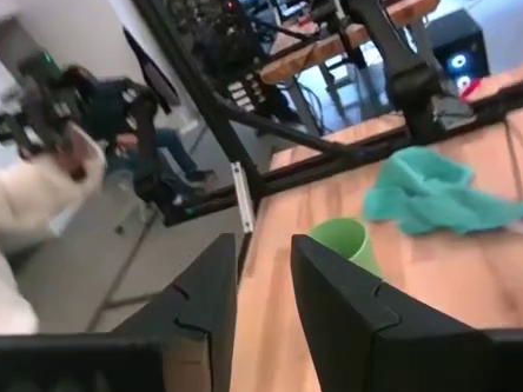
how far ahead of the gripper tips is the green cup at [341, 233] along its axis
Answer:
35.0 centimetres.
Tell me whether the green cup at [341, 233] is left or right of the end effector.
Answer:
Right.
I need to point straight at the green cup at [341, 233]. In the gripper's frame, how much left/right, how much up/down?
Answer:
Right by 12.5 centimetres; down by 17.8 centimetres.
